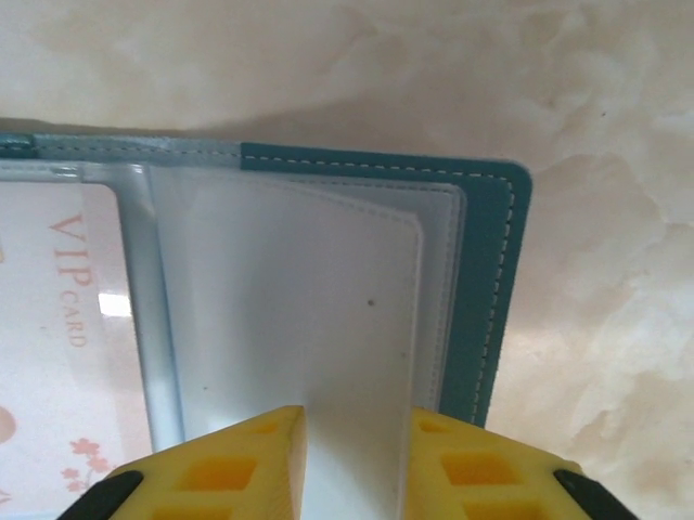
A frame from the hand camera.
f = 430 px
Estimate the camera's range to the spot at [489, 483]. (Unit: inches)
Approximately 2.8 inches
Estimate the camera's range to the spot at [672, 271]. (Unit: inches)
Approximately 4.9 inches
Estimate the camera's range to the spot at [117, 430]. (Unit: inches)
Approximately 4.2 inches
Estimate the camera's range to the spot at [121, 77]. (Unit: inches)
Approximately 3.4 inches
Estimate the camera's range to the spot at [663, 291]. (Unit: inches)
Approximately 5.0 inches
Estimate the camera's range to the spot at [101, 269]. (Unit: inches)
Approximately 3.7 inches
